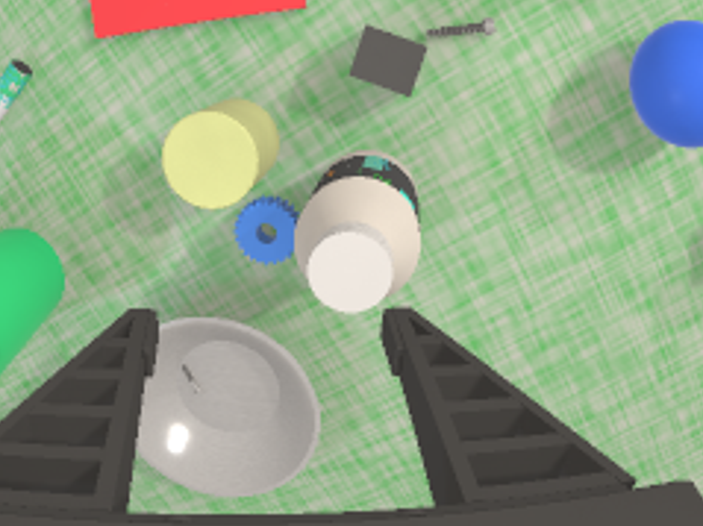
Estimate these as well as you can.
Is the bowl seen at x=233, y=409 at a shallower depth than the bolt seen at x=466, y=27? No.
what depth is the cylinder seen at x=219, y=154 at 28.4 centimeters.
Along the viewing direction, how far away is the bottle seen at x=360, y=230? 23.9 centimeters.
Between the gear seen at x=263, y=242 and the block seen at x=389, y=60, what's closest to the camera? The block.
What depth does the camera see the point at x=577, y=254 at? 33.9 centimeters.
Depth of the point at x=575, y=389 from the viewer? 36.4 centimeters.
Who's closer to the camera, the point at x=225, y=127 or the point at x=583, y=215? The point at x=225, y=127.
